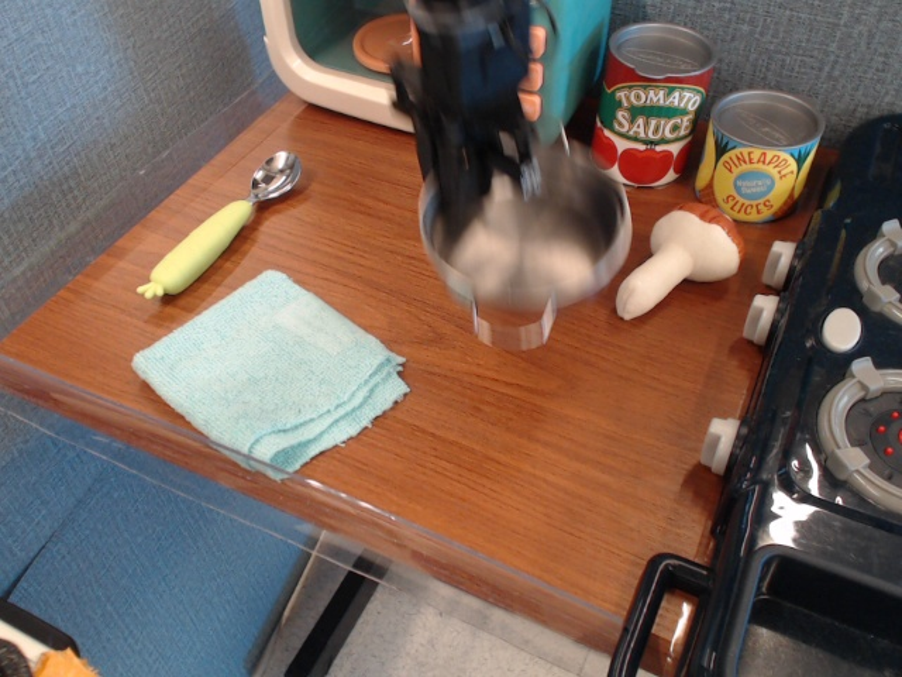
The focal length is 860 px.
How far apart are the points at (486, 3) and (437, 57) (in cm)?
3.1
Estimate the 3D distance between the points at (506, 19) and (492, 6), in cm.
1.0
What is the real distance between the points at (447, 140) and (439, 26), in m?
0.07
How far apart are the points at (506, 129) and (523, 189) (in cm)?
2.8
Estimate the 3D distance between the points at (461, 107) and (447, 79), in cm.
1.4
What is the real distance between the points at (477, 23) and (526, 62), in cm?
4.6
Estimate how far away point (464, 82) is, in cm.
37.9
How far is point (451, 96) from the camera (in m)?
0.38
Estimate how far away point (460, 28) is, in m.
0.36
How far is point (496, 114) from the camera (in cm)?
39.1
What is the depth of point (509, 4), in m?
0.37
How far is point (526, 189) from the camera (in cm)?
39.0
